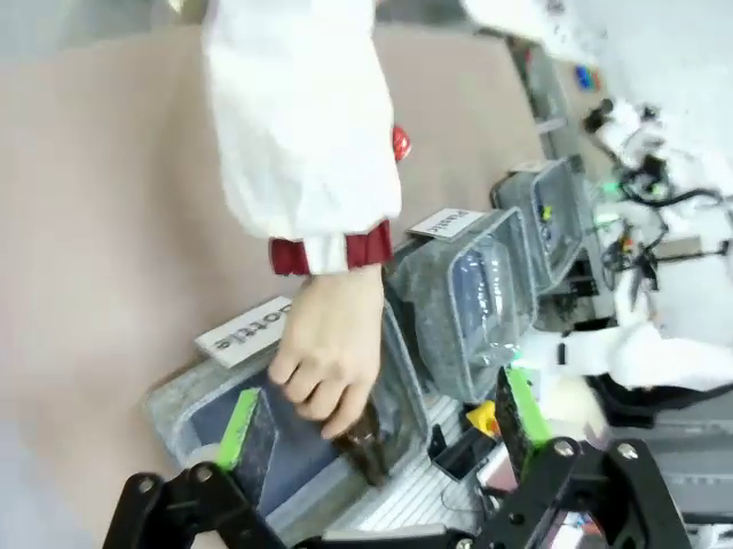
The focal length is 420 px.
(1) Find which of the point at x=111, y=281 and the point at x=424, y=36 lies farther from the camera.
Solution: The point at x=424, y=36.
(2) What depth does the camera see the point at x=164, y=215 at in inches? Say it as you would aloud.
Solution: Fifteen inches.
(3) Please compare the point at x=656, y=523 and the point at x=48, y=245 and say which is nearer to the camera.
Solution: The point at x=656, y=523.
(4) Could you estimate how far the point at x=116, y=466 is from the camera in inches? Say it as you would aloud.
Solution: Thirteen inches.
(5) What is the distance between the camera and the point at x=408, y=431 in inches? Say it as you would aloud.
Solution: Twenty-one inches.
